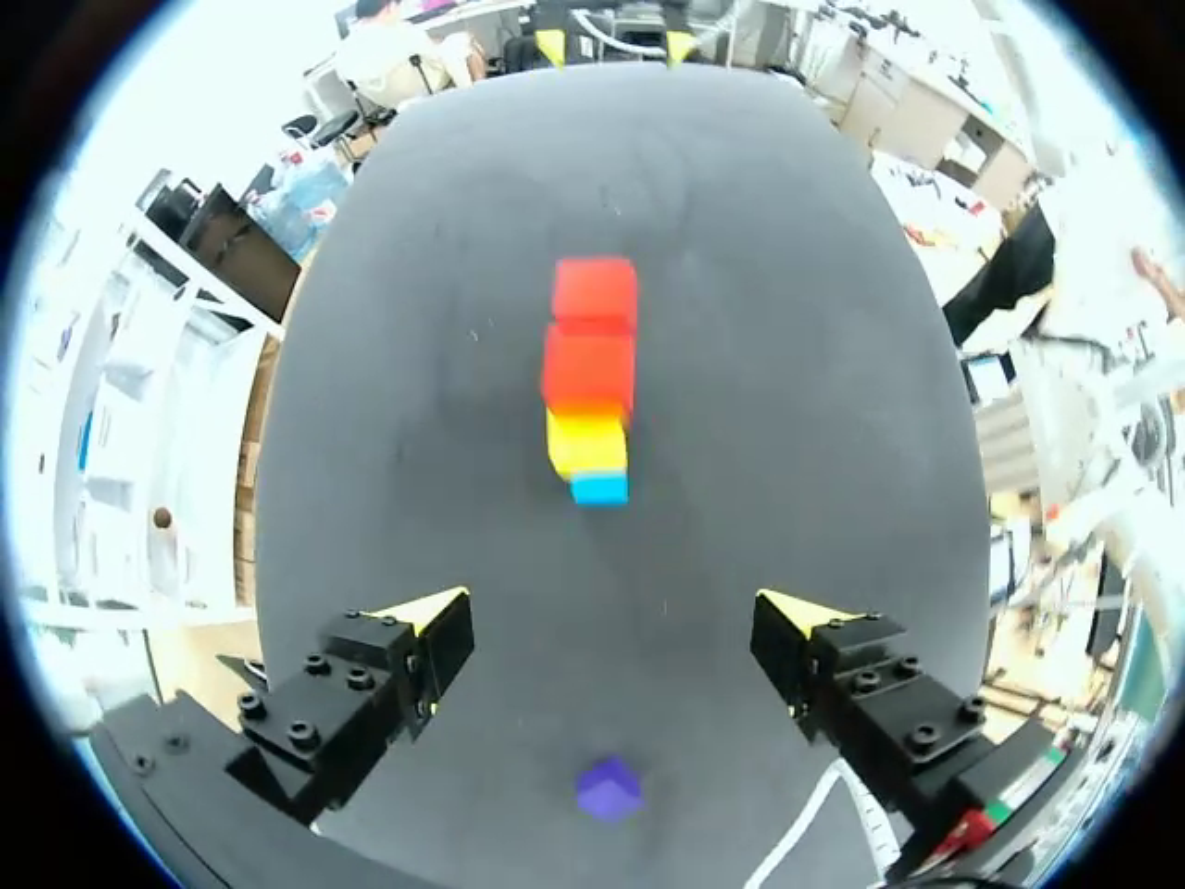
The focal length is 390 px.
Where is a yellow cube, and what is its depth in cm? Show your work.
Position in the image: (582, 443)
Opposite edges: (548, 445), (624, 445)
Apparent size = 624 - 548 = 76 px
True size: about 3.2 cm
Distance from the camera = focal length * true size / apparent size = 390 * 3.2 / 76 = 16.4 cm
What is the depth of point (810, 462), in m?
0.246
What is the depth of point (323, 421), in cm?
26.8
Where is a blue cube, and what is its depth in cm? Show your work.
Position in the image: (595, 489)
Opposite edges: (573, 488), (626, 488)
Apparent size = 626 - 573 = 53 px
True size: about 3.1 cm
Distance from the camera = focal length * true size / apparent size = 390 * 3.1 / 53 = 22.8 cm
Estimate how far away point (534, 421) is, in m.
0.261
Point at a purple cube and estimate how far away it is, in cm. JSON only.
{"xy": [606, 788], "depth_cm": 17.7}
